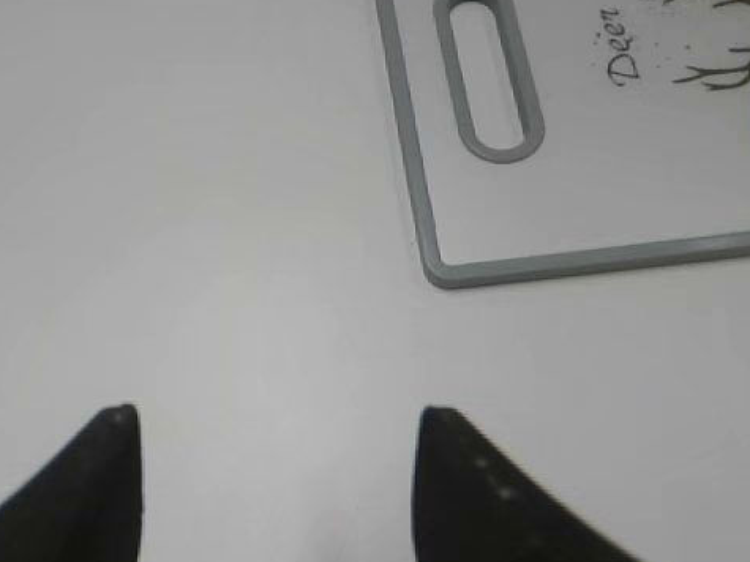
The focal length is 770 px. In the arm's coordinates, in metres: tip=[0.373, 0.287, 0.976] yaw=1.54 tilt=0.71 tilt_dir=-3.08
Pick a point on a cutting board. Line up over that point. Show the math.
Cutting board: at (633, 168)
Spot straight below the gripper: (304, 517)
Offset right in the picture ~ 0.152 m
Offset up in the picture ~ 0.156 m
Picture right, in the arm's axes = (cos(yaw), sin(yaw)) = (cos(1.54), sin(1.54)) = (0.031, 1.000)
Picture up, in the arm's axes = (-sin(yaw), cos(yaw)) = (-1.000, 0.031)
Move = offset right * picture right + offset up * picture up = 0.152 * (0.031, 1.000) + 0.156 * (-1.000, 0.031) = (-0.151, 0.157) m
Goal = tip + move = (0.373, 0.287) + (-0.151, 0.157) = (0.222, 0.444) m
Distance to move = sqrt((-0.151)**2 + 0.157**2) = 0.218 m
Lined up before moving (within 0.02 m)? 0.218 >= 0.02, so no
